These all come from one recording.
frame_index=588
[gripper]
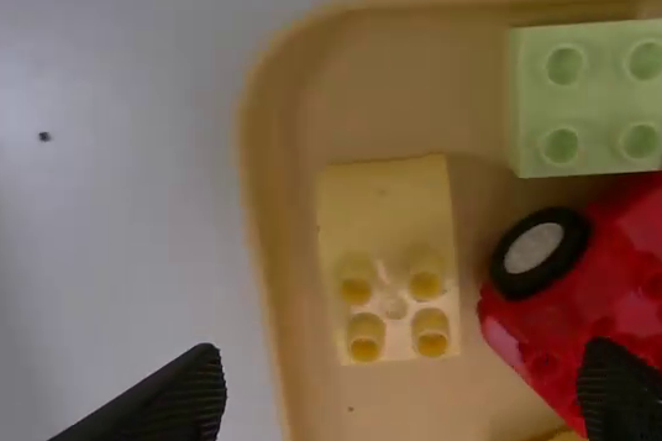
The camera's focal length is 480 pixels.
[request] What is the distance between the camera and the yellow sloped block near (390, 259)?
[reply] 11.1 cm
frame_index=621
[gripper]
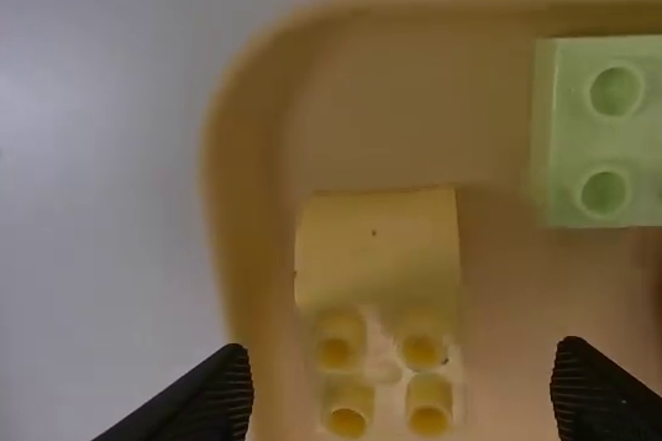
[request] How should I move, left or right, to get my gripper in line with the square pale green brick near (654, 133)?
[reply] Right
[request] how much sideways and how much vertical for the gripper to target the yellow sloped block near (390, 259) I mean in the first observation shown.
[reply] 0.3 cm to the left and 1.0 cm up
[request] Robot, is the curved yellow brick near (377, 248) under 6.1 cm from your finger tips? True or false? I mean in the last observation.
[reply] True
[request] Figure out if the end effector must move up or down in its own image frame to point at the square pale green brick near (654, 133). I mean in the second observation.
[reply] Up
